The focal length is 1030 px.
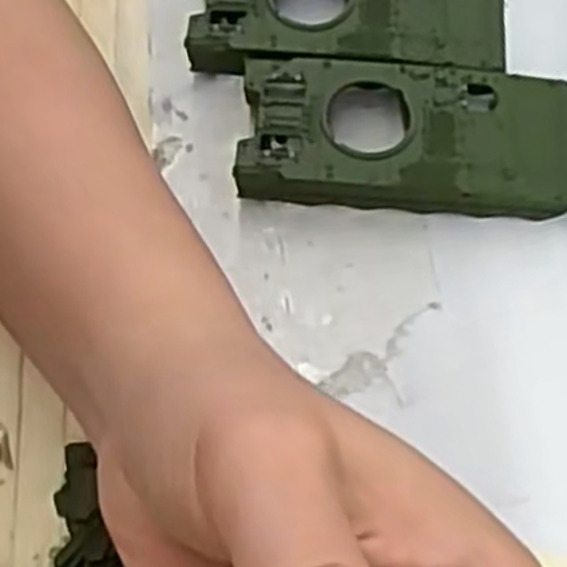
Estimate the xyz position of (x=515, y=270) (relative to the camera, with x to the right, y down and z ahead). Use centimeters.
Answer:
(7.1, -0.5, 32.6)

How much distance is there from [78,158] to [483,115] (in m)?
0.137

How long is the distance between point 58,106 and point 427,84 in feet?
0.414

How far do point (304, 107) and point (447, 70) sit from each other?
0.048 meters

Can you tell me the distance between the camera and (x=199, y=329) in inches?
9.18

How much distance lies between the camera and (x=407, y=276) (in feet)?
1.076

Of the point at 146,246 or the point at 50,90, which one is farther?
the point at 50,90

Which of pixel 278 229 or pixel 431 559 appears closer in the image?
pixel 431 559

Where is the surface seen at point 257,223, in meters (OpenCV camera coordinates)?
(-0.009, -0.019, 0.335)

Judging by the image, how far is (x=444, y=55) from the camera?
33.9 centimetres

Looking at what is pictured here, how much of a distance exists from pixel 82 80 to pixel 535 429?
0.164 meters

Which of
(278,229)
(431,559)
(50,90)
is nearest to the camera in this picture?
(431,559)

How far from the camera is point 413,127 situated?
32.5 centimetres

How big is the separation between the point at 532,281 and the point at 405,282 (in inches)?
1.49

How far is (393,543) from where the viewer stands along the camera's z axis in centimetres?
18.8

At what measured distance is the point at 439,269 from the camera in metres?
0.329

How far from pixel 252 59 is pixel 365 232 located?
2.67 inches

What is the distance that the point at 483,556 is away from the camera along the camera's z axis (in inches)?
7.47

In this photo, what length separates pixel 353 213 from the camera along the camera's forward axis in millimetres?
335

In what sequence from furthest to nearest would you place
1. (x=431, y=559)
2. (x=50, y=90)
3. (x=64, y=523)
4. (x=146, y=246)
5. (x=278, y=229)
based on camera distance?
(x=278, y=229) > (x=64, y=523) > (x=50, y=90) > (x=146, y=246) > (x=431, y=559)

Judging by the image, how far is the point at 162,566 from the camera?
0.727 feet

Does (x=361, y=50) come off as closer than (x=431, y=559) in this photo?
No

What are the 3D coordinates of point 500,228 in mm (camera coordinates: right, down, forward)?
(68, -18, 332)
